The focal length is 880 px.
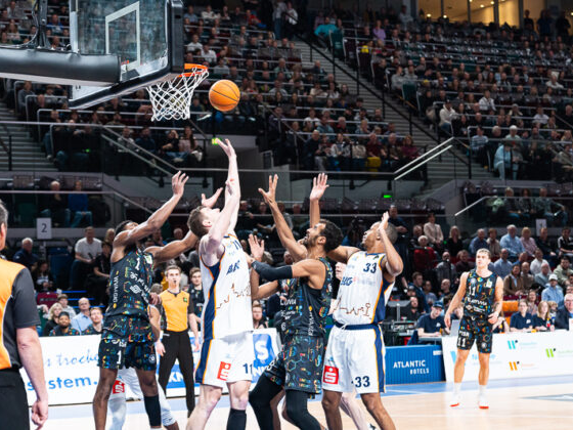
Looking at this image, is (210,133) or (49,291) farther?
(210,133)

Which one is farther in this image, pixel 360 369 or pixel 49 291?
pixel 49 291

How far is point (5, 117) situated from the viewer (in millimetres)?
20891

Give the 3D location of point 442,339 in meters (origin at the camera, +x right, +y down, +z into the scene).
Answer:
(2.95, 2.35, 16.54)

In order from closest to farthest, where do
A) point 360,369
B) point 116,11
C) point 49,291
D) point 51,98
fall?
point 360,369, point 116,11, point 49,291, point 51,98

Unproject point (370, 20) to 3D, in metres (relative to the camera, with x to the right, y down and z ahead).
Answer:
(3.14, -7.21, 32.59)

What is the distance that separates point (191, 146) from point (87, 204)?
11.5 ft

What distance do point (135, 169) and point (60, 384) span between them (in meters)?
5.88

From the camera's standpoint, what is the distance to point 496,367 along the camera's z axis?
16897mm

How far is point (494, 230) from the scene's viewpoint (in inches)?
836

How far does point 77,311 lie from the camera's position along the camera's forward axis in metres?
17.0

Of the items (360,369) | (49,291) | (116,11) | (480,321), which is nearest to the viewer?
(360,369)

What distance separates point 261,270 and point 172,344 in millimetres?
4569

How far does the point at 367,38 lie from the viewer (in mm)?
30759

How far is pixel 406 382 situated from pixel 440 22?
69.5ft

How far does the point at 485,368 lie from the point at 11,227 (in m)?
9.39

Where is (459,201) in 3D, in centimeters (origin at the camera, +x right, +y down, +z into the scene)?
(446, -36, 2254)

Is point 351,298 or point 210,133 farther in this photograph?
point 210,133

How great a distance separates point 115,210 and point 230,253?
1089cm

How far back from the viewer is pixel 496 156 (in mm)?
23378

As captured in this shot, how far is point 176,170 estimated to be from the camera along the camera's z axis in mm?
19224

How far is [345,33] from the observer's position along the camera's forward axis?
1214 inches

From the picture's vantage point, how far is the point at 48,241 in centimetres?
1718
